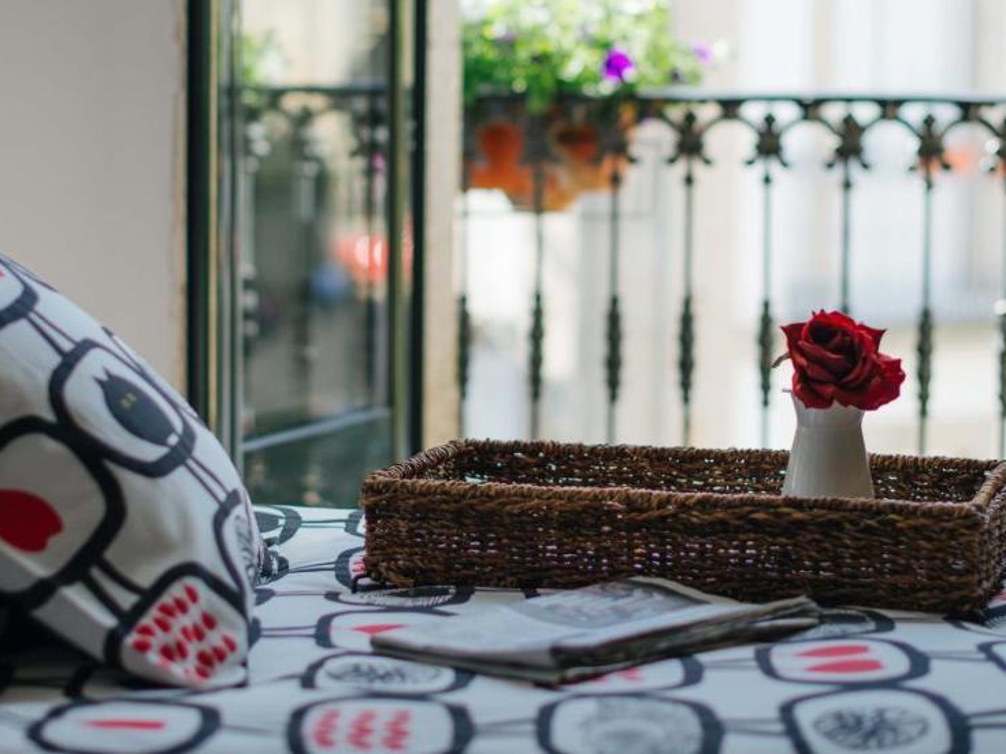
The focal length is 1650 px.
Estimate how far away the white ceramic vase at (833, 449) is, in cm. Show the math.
Opposite edges: (835, 403), (834, 499)
Real span ~ 9.0 cm
Apparent span = sqrt((835 - 834)**2 + (499 - 403)**2) = 96 px
Depth = focal length * real span / apparent span = 1650 * 9.0 / 96 = 154.7 cm
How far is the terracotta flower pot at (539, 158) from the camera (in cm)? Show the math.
Opposite edges: (464, 160), (628, 157)
Real span ~ 36.2 cm
Apparent span = sqrt((628 - 464)**2 + (160 - 157)**2) = 164 px
Depth = focal length * real span / apparent span = 1650 * 36.2 / 164 = 364.2 cm
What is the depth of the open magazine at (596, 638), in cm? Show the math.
Opposite edges: (371, 644), (820, 610)
Real span ~ 35.9 cm
Apparent span = sqrt((820 - 371)**2 + (644 - 610)**2) = 450 px
Depth = focal length * real span / apparent span = 1650 * 35.9 / 450 = 131.6 cm
